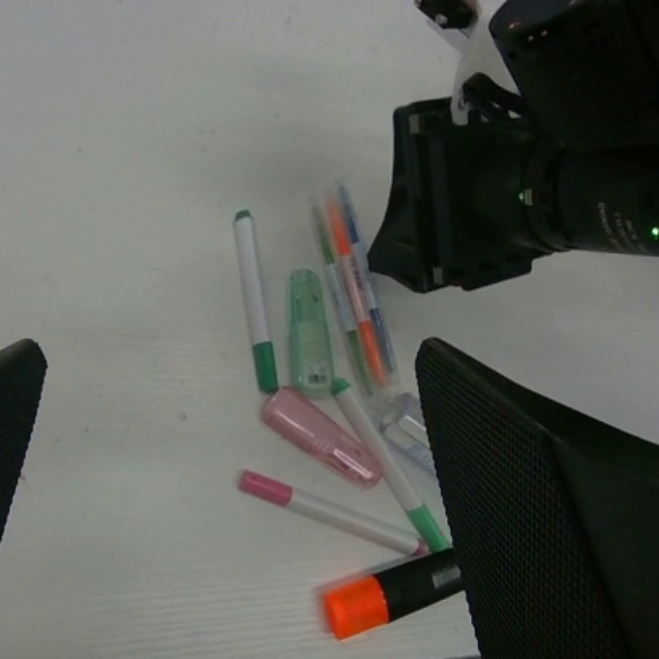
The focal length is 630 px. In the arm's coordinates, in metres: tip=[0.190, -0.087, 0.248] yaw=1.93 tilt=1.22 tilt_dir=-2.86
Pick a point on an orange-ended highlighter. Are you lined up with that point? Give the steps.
Orange-ended highlighter: at (348, 263)
Going straight down, the gripper lands at: (146, 470)
Gap right in the picture ≈ 0.130 m
Gap up in the picture ≈ 0.139 m
Picture right, in the arm's axes = (cos(yaw), sin(yaw)) = (cos(1.93), sin(1.93)) = (-0.352, 0.936)
Picture up, in the arm's axes = (-sin(yaw), cos(yaw)) = (-0.936, -0.352)
Move = gap right × picture right + gap up × picture up = 0.130 × (-0.352, 0.936) + 0.139 × (-0.936, -0.352) = (-0.176, 0.073) m
Target = tip + move = (0.190, -0.087) + (-0.176, 0.073) = (0.014, -0.014) m
Distance to move = √((-0.176)² + 0.073²) = 0.191 m
Lined up (within 0.02 m)? 0.191 ≥ 0.02, so no
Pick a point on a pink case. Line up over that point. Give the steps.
Pink case: at (291, 414)
Going straight down, the gripper lands at: (146, 470)
Gap right in the picture ≈ 0.085 m
Gap up in the picture ≈ 0.033 m
Picture right, in the arm's axes = (cos(yaw), sin(yaw)) = (cos(1.93), sin(1.93)) = (-0.352, 0.936)
Picture up, in the arm's axes = (-sin(yaw), cos(yaw)) = (-0.936, -0.352)
Move = gap right × picture right + gap up × picture up = 0.085 × (-0.352, 0.936) + 0.033 × (-0.936, -0.352) = (-0.061, 0.068) m
Target = tip + move = (0.190, -0.087) + (-0.061, 0.068) = (0.129, -0.019) m
Distance to move = √((-0.061)² + 0.068²) = 0.091 m
Lined up already (within 0.02 m)? 0.091 ≥ 0.02, so no
